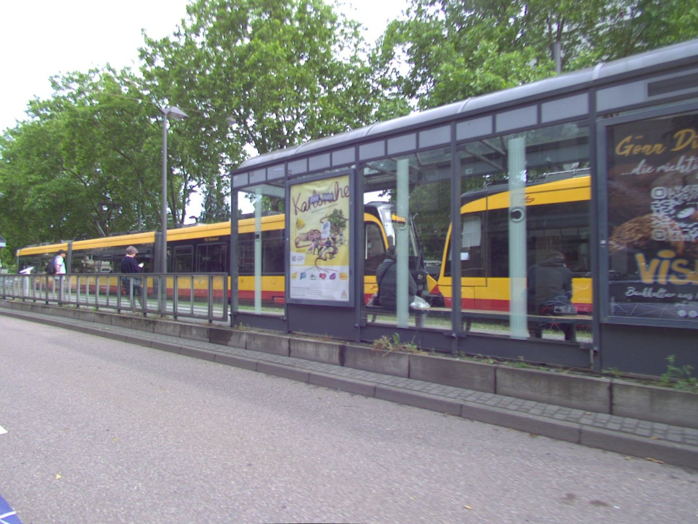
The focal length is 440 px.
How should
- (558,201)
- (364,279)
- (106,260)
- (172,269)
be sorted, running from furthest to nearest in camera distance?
(106,260) > (172,269) > (558,201) > (364,279)

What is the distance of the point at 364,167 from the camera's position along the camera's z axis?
5896 millimetres

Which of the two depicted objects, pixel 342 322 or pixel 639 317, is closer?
pixel 639 317

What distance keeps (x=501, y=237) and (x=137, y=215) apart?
47.7 meters

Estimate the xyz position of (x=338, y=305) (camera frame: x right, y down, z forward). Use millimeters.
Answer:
(-147, 580, 6018)

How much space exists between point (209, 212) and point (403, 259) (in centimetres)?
5151

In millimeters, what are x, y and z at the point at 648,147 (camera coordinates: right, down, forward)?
(2612, -972, 4026)

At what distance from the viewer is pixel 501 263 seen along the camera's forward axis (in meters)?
4.75

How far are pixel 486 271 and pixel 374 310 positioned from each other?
5.72 meters

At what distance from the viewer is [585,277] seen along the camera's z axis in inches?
360

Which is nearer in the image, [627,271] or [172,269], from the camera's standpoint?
[627,271]

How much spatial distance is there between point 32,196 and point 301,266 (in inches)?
1509

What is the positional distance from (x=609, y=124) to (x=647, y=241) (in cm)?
107

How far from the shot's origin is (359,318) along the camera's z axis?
19.3 feet

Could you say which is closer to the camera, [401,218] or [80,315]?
[401,218]

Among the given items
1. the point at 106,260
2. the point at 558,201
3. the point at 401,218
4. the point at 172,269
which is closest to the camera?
the point at 401,218

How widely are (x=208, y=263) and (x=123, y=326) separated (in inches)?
488

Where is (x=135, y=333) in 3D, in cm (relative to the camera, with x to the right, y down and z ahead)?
(-463, 150, 913)

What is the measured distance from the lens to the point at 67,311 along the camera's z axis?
1181 centimetres

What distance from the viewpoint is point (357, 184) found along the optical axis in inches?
236

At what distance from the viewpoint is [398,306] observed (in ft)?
18.6

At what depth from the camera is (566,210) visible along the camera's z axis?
31.8 feet

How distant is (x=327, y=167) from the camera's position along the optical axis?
20.8ft
